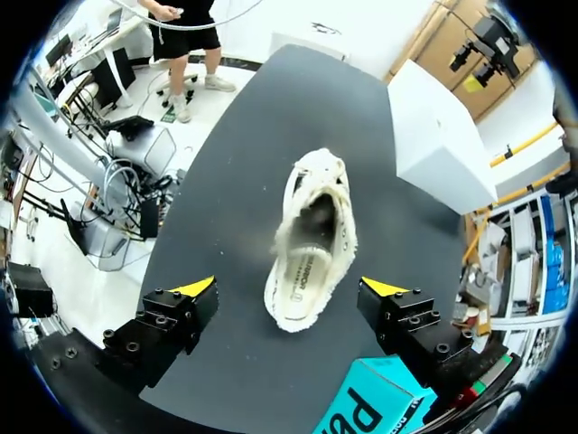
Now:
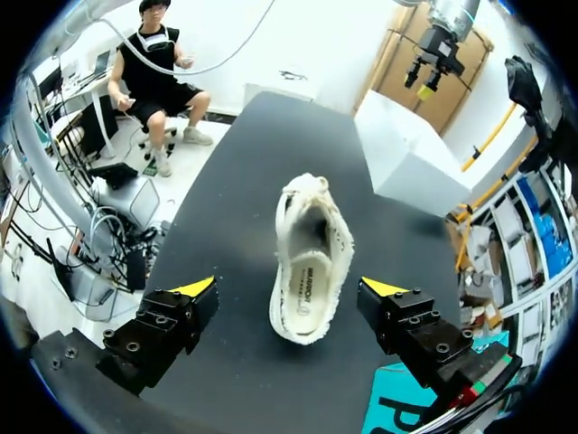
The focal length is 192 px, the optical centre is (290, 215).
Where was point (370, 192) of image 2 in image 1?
[393, 174]
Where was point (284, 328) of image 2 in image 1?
[274, 314]
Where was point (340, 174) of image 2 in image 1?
[362, 149]
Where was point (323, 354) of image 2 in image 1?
[309, 339]
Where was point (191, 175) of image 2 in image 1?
[211, 122]
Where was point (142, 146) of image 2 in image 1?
[160, 93]
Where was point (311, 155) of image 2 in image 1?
[333, 124]
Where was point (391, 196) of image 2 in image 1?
[414, 183]
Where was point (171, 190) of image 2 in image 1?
[189, 136]
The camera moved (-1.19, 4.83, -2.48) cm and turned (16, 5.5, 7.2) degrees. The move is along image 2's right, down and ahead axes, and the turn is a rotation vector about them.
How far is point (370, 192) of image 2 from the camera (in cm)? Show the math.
Match in image 1: (393, 174)
Lens distortion: too large to triangulate
Depth by eye ≈ 42.4 cm
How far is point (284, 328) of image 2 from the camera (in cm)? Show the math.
Match in image 1: (274, 314)
Lens distortion: too large to triangulate
Depth by eye ≈ 19.9 cm
